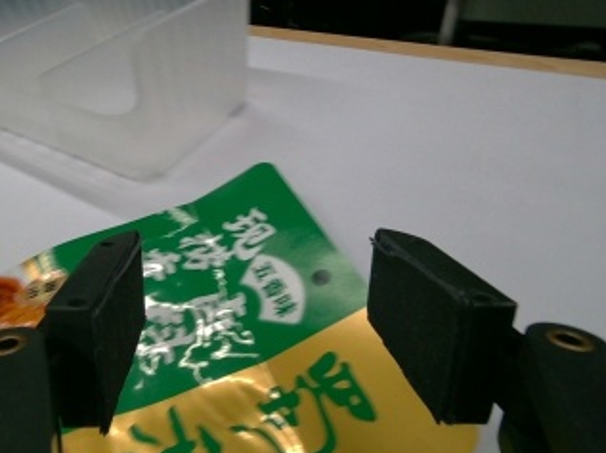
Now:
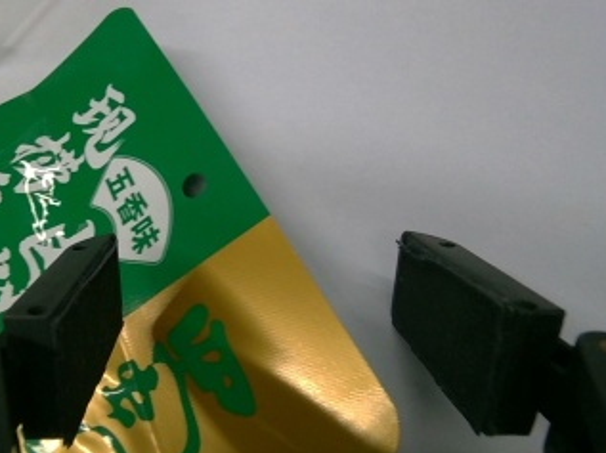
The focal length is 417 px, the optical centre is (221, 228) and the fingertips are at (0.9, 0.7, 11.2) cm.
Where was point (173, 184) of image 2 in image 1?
[305, 276]
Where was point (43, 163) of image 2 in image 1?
[201, 251]
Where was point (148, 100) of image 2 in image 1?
[283, 221]
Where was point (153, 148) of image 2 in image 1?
[289, 251]
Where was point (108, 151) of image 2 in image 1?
[253, 250]
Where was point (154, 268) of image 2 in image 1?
[294, 327]
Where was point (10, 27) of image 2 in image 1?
[165, 159]
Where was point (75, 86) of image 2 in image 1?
[225, 205]
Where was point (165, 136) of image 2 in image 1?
[297, 245]
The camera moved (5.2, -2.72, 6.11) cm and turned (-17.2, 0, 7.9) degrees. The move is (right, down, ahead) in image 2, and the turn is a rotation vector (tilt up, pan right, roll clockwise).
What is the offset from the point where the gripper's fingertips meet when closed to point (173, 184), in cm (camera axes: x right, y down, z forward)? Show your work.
Same point in image 1: (305, 276)
Lens distortion: small
Corrected for the turn = (305, 276) rotated by (17.2, 0, -7.9) degrees = (303, 138)
Shift in x = 303 - 173 = 130 px
Pixels from centre = 303 - 221 = 82 px
Depth = (focal length · move right - pixels from centre · move ahead) / shift = (417 · 5.2 - 82 · 6.11) / 130 = (2168.4 - 501.02) / 130 = 1667.38 / 130 = 12.8 cm
Right of the camera = (x - centre x) · depth / focal length = (173 - 221) · 12.8 / 417 = -1.5 cm
Down from the camera = (y - centre y) · depth / focal length = (184 - 228) · 12.8 / 417 = -1.4 cm
From the fingertips = (right, down, depth) - fingertips = (-1.5, -1.4, 12.8) - (0.9, 0.7, 11.2) = (-2.4, -2.1, 1.6) cm
Between the fingers? no
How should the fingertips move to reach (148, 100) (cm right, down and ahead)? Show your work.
Same point in image 1: (283, 221)
Lens distortion: small
Corrected for the turn = (283, 221) rotated by (17.2, 0, -7.9) degrees = (276, 82)
Shift in x = 276 - 148 = 128 px
Pixels from centre = 276 - 221 = 55 px
Depth = (focal length · move right - pixels from centre · move ahead) / shift = (417 · 5.2 - 55 · 6.11) / 128 = (2168.4 - 336.05) / 128 = 1832.35 / 128 = 14.3 cm
Right of the camera = (x - centre x) · depth / focal length = (148 - 221) · 14.3 / 417 = -2.5 cm
Down from the camera = (y - centre y) · depth / focal length = (100 - 228) · 14.3 / 417 = -4.4 cm
From the fingertips = (right, down, depth) - fingertips = (-2.5, -4.4, 14.3) - (0.9, 0.7, 11.2) = (-3.4, -5.1, 3.1) cm
Between the fingers? no
